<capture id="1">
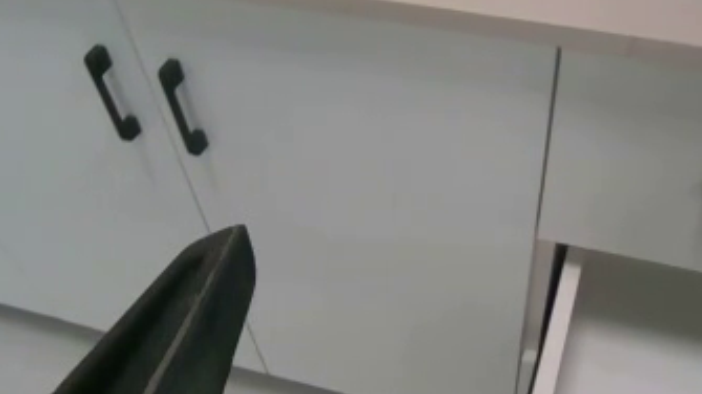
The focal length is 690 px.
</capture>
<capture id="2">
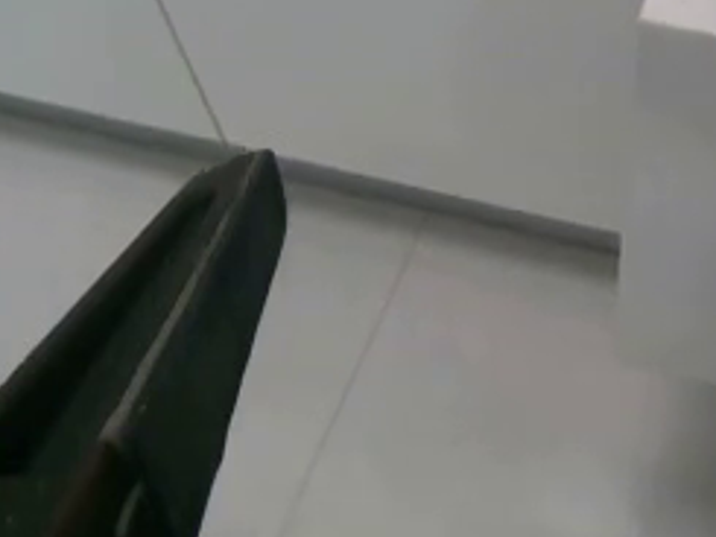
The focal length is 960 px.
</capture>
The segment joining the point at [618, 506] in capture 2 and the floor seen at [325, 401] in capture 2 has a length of 0.259m.
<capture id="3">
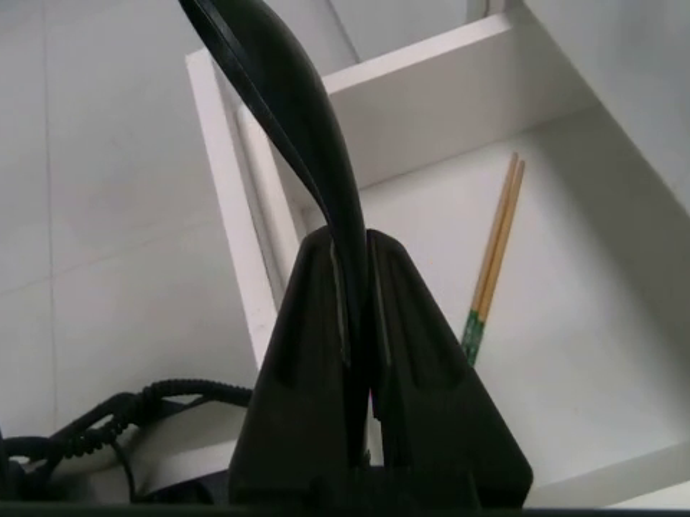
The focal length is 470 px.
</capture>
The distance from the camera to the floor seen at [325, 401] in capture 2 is 0.841m.
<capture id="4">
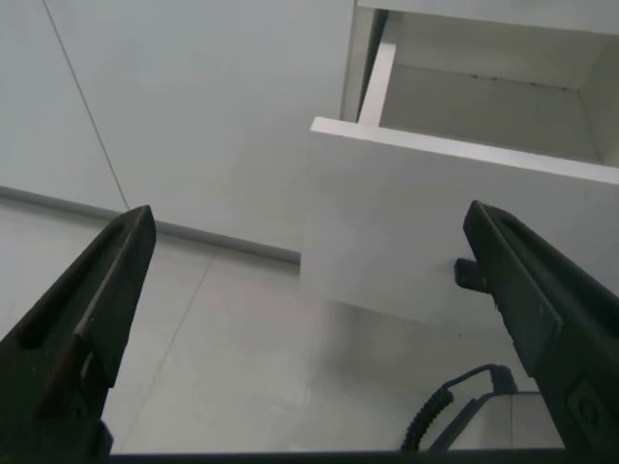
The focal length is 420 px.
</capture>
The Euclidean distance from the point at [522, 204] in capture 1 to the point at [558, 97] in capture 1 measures 0.129m.
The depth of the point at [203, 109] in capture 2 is 0.828m.
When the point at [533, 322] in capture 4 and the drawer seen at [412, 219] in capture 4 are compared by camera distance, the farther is the drawer seen at [412, 219] in capture 4.
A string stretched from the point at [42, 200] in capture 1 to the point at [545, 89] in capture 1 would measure 0.677m.
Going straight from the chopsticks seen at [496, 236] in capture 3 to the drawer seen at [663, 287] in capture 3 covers 0.135m.
